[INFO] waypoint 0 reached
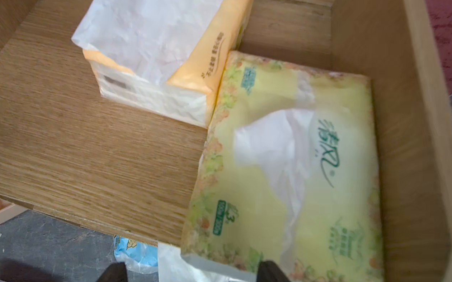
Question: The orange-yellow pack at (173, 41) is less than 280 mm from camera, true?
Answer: Yes.

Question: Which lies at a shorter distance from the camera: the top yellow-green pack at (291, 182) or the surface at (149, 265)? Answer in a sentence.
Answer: Pretty sure it's the top yellow-green pack at (291, 182).

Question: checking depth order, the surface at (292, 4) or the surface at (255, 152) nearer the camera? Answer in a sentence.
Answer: I'd say the surface at (255, 152).

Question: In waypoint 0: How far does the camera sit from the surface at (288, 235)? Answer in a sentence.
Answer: The camera is 118 mm from the surface at (288, 235).

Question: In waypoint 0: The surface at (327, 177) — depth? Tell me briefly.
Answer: About 129 mm.

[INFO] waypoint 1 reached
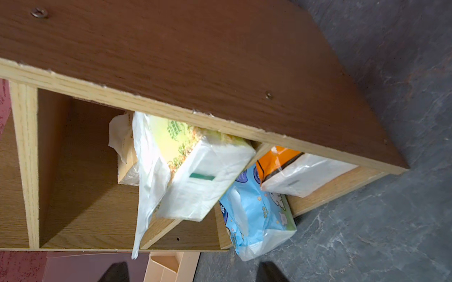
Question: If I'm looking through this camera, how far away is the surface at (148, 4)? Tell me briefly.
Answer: Close to 171 mm.

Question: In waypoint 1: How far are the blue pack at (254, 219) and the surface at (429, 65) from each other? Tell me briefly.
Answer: ~238 mm

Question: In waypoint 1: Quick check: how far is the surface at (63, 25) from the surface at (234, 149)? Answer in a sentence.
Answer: I get 120 mm.

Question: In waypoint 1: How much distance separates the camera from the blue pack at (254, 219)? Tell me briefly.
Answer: 334 mm or so.

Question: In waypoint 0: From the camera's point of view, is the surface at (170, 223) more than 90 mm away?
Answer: Yes.

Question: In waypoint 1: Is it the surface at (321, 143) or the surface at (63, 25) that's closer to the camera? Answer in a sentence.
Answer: The surface at (63, 25) is closest.

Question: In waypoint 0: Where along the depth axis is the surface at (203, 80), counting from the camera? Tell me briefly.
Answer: 148 mm from the camera.

